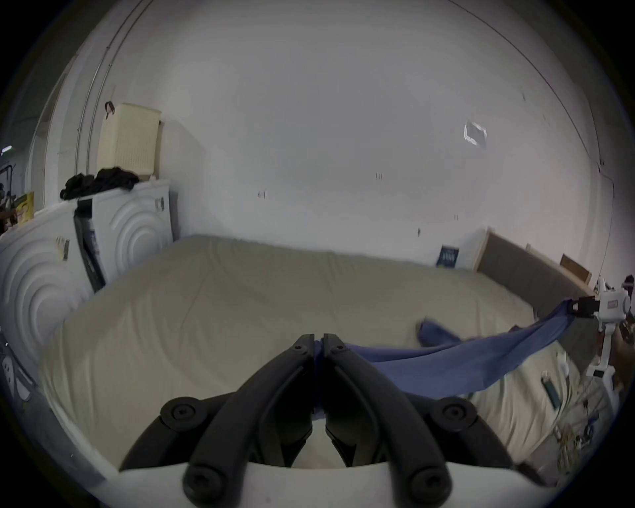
<question>depth check: pixel 359,230 vs pixel 314,273, which is farther
Options: pixel 314,273 | pixel 359,230</question>
<answer>pixel 359,230</answer>
<question>Compared with pixel 213,287, is pixel 329,93 closer to the camera?
Options: No | Yes</question>
<answer>No</answer>
<question>Taking pixel 421,341 as the reference, how far behind it is pixel 208,196 in depth?
Options: 98 centimeters | 58 centimeters | 166 centimeters | 280 centimeters</question>
<answer>58 centimeters</answer>
<question>Tell me the distance from the viewpoint to pixel 259,342.
Options: 82 centimeters | 165 centimeters | 20 centimeters | 41 centimeters</question>
<answer>41 centimeters</answer>
<question>Please give distance of pixel 359,230 from pixel 329,93.
Options: 84 centimeters | 119 centimeters</question>
<answer>84 centimeters</answer>
<question>Could you tell me how far apart pixel 208,196 and pixel 421,341 really are?
Options: 63 centimeters | 133 centimeters</question>
<answer>133 centimeters</answer>
